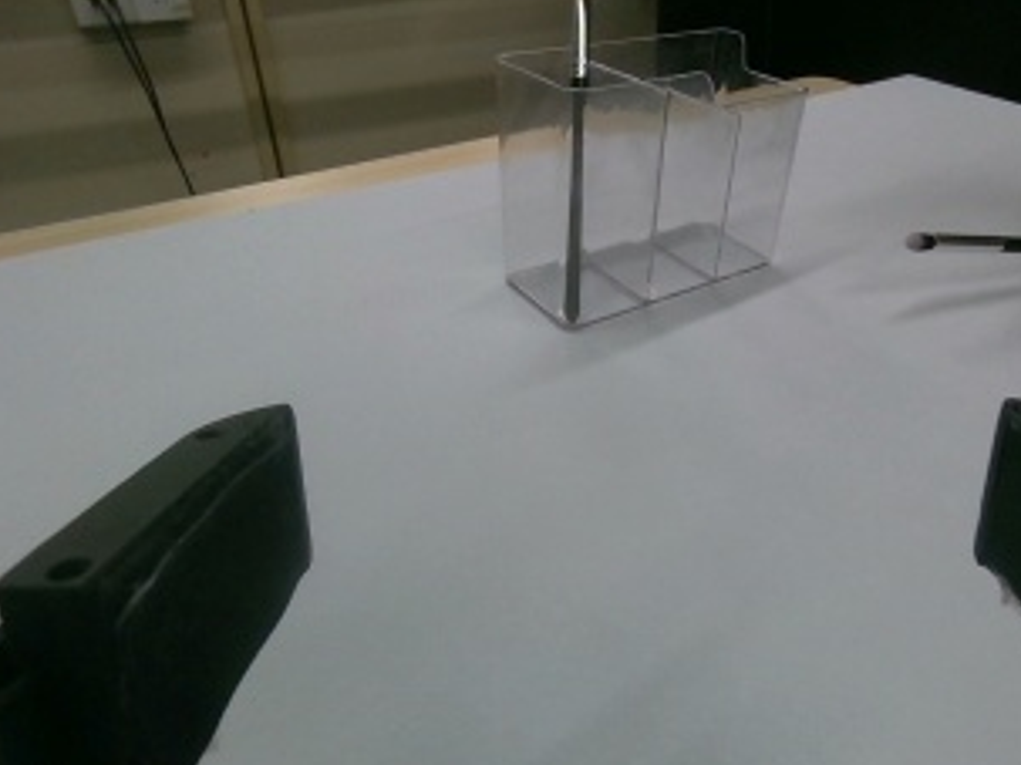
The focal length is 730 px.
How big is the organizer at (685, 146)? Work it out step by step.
Physical span ≈ 13.1 cm
Edge pixels: (503, 190), (788, 166)
Span in the image = √((788 - 503)² + (190 - 166)²) = 286 px
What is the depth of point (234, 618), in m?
0.074
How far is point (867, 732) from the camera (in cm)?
17.6
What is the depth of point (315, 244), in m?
0.377
